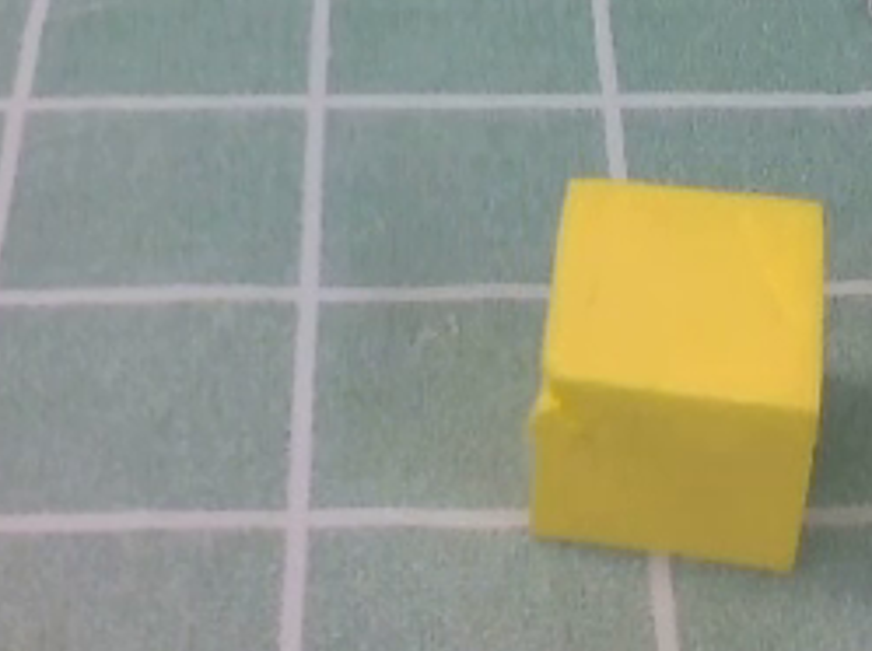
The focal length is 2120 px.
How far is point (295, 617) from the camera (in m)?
0.274
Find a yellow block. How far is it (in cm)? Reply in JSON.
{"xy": [681, 369], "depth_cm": 26.0}
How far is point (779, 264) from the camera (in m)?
0.272
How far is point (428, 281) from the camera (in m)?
0.317
